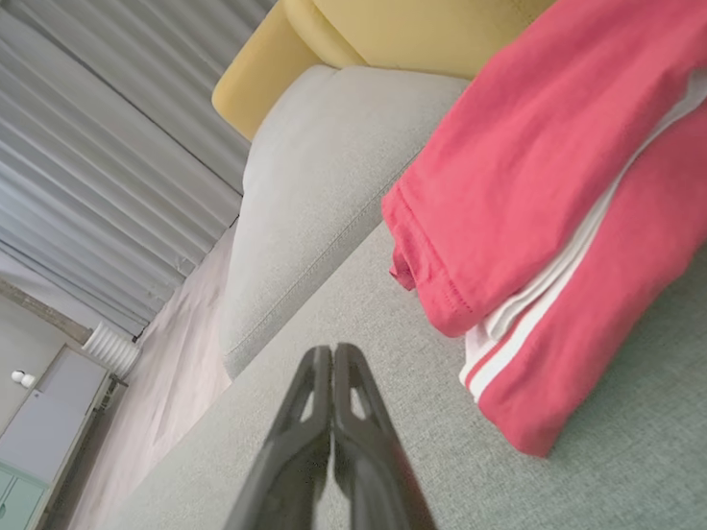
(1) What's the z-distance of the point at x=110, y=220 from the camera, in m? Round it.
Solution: Approx. 3.8 metres.
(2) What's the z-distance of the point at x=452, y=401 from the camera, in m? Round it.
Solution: Approx. 0.2 metres.
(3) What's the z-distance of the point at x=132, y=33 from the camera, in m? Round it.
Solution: Approx. 3.4 metres.
